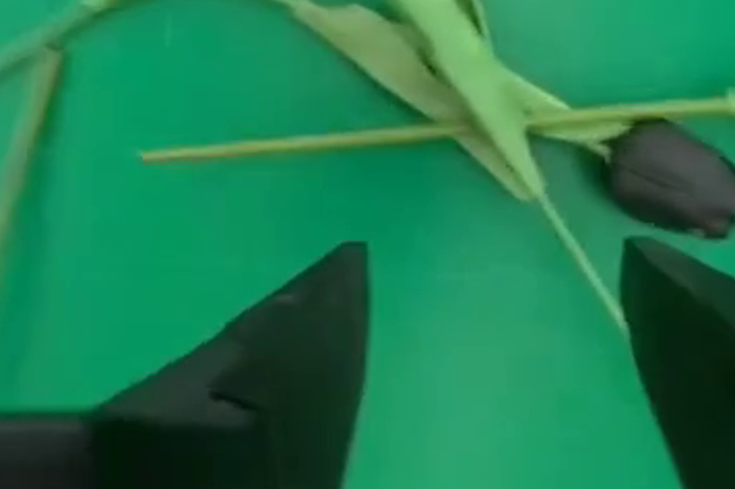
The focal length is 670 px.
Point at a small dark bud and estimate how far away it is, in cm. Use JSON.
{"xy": [678, 186], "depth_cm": 21.3}
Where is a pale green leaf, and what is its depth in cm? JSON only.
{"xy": [461, 54], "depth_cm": 21.3}
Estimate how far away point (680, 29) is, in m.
0.234
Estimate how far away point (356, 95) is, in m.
0.234
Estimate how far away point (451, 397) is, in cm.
24.2
